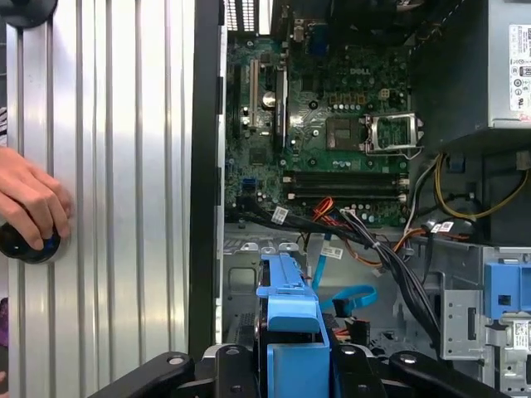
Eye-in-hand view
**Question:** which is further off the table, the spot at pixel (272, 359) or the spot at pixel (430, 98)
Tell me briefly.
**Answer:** The spot at pixel (272, 359) is higher.

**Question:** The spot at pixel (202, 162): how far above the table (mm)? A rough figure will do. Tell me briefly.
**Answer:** Its height is 172 mm.

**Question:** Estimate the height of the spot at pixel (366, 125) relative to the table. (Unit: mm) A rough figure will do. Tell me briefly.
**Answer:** It's 16 mm up.

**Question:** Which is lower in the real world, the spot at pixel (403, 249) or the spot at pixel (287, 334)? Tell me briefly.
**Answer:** It's the spot at pixel (403, 249).

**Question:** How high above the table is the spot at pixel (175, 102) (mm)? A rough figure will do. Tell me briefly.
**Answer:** Its height is 0 mm.

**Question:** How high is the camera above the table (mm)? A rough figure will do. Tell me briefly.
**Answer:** It's 438 mm up.

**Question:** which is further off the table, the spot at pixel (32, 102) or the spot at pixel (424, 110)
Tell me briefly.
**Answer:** It's the spot at pixel (424, 110).

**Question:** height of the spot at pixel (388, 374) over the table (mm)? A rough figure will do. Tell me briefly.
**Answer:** Its height is 328 mm.

